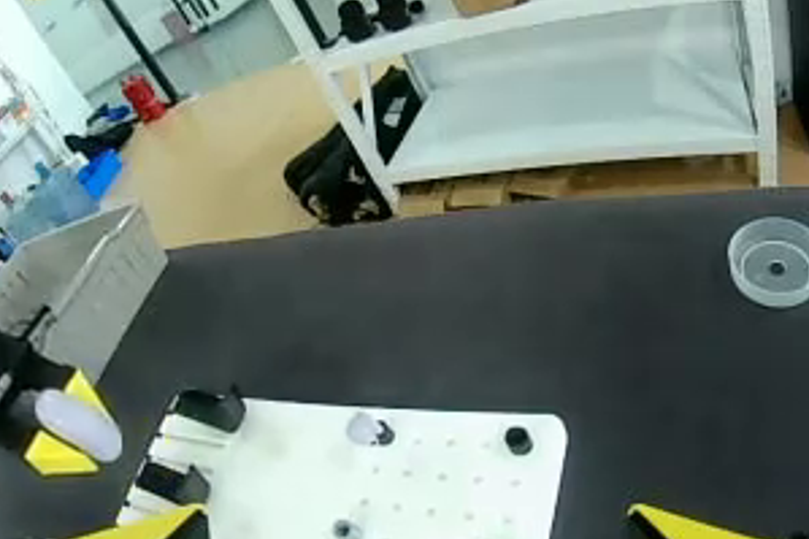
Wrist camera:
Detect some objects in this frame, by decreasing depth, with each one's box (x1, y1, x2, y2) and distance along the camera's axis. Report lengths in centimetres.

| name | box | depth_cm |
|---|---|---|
| black backpack | [284, 68, 422, 225] | 180.4 |
| cardboard box | [398, 181, 449, 217] | 174.3 |
| cardboard box | [446, 173, 509, 211] | 167.8 |
| white metal shelf | [390, 60, 760, 187] | 165.4 |
| cardboard box | [568, 157, 755, 198] | 144.2 |

